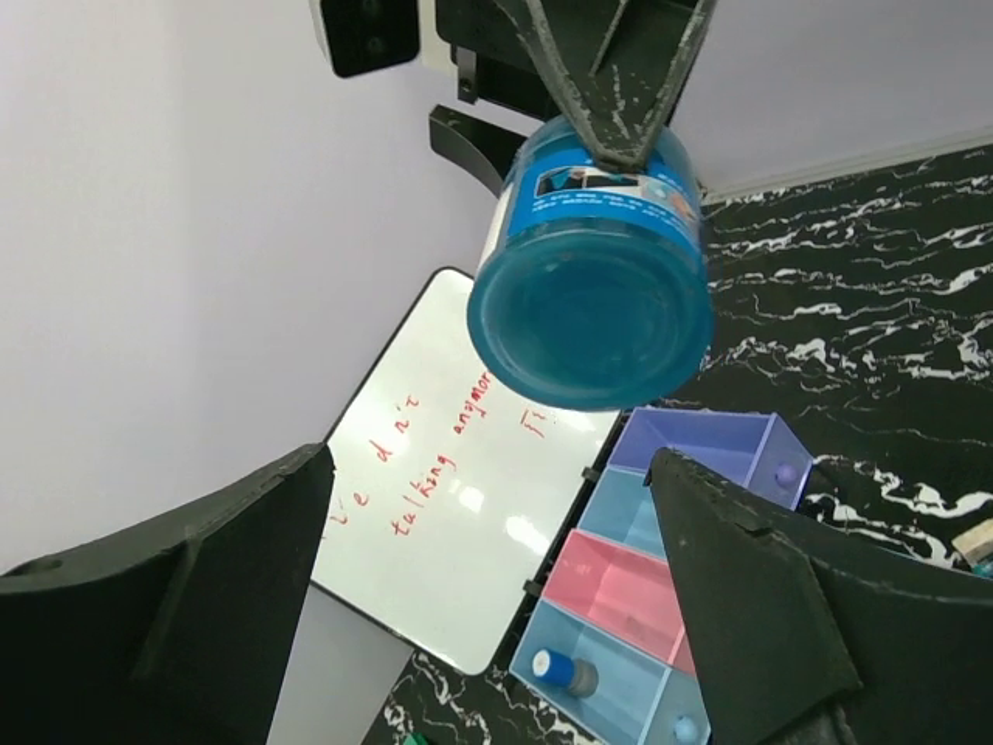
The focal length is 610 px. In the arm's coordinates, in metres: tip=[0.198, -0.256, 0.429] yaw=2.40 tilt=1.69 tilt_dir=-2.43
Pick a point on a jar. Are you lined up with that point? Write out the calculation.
Jar: pixel (590, 287)
Spot straight below the gripper: below the picture
Offset right in the picture ≈ 0.040 m
Offset up in the picture ≈ 0.026 m
Picture right, in the arm's axes = (cos(yaw), sin(yaw)) = (cos(2.40), sin(2.40)) = (-0.737, 0.675)
Picture up, in the arm's axes = (-sin(yaw), cos(yaw)) = (-0.675, -0.737)
Move = offset right * picture right + offset up * picture up = 0.040 * (-0.737, 0.675) + 0.026 * (-0.675, -0.737) = (-0.047, 0.008) m
Target = tip + move = (0.198, -0.256) + (-0.047, 0.008) = (0.151, -0.248) m
Distance to move = sqrt((-0.047)^2 + 0.008^2) = 0.048 m
Lined up (within 0.02 m)? 0.048 >= 0.02, so no
